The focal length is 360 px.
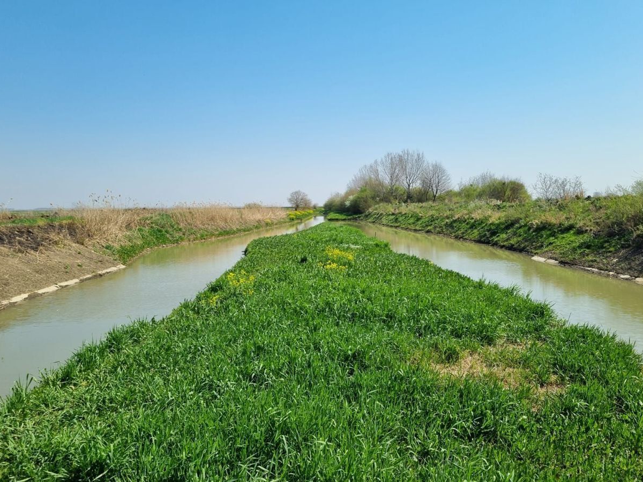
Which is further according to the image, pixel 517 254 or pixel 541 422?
pixel 517 254

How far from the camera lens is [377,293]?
25.0 ft

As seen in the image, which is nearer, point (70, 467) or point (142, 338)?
point (70, 467)

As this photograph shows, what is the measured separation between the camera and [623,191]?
1887 centimetres

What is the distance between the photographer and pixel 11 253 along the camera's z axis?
40.3ft

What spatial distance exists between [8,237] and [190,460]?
15.6 meters

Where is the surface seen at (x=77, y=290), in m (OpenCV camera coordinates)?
(-8.11, 1.66, 11.71)

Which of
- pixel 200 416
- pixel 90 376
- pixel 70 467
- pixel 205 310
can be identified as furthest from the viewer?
pixel 205 310

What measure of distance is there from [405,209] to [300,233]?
30220 millimetres

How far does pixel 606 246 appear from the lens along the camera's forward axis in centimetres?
1574

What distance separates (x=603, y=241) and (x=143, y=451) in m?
19.4

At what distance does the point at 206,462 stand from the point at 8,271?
40.8ft

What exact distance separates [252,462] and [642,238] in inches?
693

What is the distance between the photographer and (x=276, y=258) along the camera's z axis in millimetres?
13324

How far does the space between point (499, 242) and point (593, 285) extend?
1221 cm

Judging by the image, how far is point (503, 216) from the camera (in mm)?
26550

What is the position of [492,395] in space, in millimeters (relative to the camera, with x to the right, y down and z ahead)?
(1867, 1690, 3946)

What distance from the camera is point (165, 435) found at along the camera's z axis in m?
2.94

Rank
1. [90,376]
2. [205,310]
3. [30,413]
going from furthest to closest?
1. [205,310]
2. [90,376]
3. [30,413]

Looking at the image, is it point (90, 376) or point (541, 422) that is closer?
point (541, 422)

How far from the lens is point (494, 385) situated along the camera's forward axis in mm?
4140

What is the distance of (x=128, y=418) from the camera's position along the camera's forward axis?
10.7ft

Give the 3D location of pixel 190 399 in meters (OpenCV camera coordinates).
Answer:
(-1.35, 1.64, 3.66)
